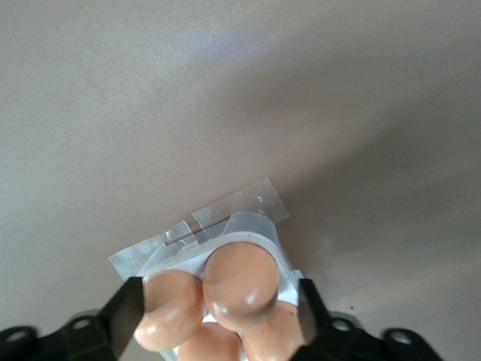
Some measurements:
**Question:** Please say distance from gripper finger tip until the egg at pixel 241,272. Report lengths in centimeters.
**Answer:** 2.8 cm

